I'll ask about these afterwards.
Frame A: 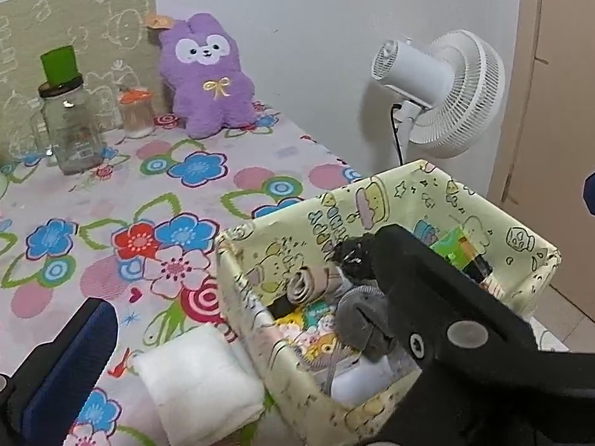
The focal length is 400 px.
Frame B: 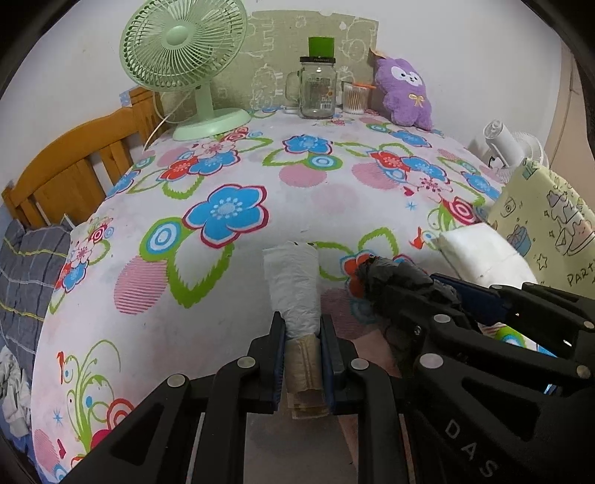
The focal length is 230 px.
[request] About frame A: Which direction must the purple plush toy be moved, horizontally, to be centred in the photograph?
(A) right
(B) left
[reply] A
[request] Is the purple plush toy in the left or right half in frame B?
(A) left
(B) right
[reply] B
